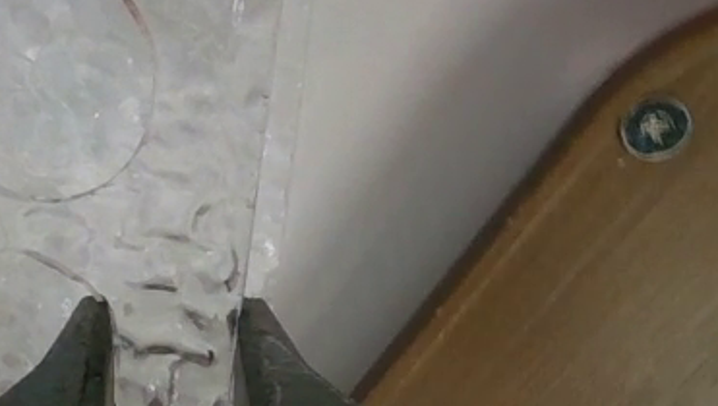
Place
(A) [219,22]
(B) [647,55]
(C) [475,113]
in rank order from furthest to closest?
(C) [475,113] → (B) [647,55] → (A) [219,22]

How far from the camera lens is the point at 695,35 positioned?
16.0cm

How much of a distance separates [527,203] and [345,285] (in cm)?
5.3

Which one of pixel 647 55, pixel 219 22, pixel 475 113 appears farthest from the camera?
pixel 475 113

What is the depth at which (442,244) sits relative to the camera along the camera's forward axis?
0.660 ft

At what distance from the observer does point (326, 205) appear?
0.199 m

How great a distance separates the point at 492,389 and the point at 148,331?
0.258 ft

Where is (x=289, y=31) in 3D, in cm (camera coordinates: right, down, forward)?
(-1.6, -3.8, 18.5)

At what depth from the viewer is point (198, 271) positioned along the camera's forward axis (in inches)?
5.56

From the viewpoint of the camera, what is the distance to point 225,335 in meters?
0.145

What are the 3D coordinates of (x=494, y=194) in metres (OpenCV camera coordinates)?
(0.029, -0.002, 0.197)

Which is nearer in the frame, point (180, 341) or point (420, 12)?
point (180, 341)

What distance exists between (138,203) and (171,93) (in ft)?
0.066

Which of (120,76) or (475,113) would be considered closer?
(120,76)

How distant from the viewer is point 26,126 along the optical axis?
13.0cm

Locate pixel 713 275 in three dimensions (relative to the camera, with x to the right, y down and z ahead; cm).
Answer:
(6.6, 1.4, 17.4)

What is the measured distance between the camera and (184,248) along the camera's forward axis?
0.140 metres

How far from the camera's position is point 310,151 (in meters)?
0.194

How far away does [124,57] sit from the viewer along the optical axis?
0.417 ft

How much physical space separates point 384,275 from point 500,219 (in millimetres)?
39

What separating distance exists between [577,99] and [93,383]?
127 mm

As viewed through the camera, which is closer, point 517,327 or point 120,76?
point 120,76
